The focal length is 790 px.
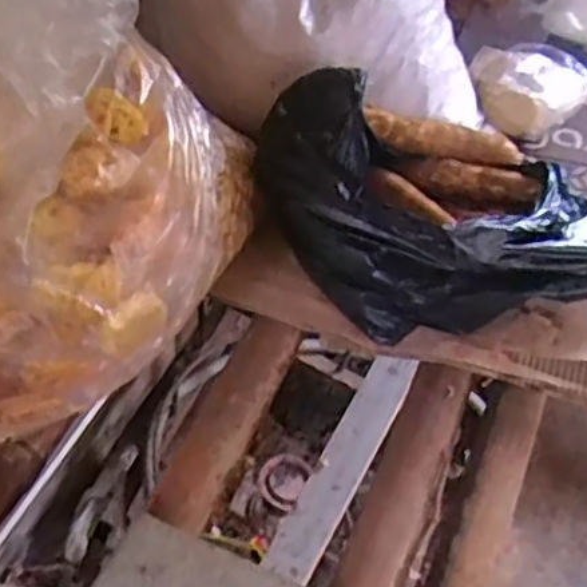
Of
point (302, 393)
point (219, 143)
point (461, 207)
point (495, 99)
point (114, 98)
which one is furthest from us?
point (302, 393)

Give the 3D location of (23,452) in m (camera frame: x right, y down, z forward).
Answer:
(-0.229, 0.134, 0.678)

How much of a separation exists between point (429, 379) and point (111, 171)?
34.0 cm

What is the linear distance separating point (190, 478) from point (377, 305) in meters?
0.23

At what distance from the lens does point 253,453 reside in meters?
1.71

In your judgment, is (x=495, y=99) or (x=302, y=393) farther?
(x=302, y=393)

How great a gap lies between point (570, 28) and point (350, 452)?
0.67 m

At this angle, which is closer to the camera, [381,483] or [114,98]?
[114,98]

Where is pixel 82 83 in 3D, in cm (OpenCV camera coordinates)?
(-13.5, -13.4, 49.4)

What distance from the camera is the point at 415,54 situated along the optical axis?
83.0cm

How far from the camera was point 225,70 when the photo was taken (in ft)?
2.65

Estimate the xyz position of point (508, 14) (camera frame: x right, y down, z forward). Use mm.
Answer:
(326, -422, 1171)

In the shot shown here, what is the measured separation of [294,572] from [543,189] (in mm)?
562

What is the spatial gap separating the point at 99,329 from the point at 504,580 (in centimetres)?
124.5

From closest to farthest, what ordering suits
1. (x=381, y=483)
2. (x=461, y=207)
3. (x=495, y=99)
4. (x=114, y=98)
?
(x=114, y=98) → (x=381, y=483) → (x=461, y=207) → (x=495, y=99)

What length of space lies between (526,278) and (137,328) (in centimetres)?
35.1

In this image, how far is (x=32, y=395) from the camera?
0.62 m

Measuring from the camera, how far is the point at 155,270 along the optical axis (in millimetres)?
571

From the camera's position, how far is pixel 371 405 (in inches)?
43.23

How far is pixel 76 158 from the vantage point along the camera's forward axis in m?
0.58

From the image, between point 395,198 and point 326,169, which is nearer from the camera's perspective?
point 326,169

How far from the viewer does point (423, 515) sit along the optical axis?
25.73 inches

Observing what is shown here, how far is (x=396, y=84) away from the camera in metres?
0.83
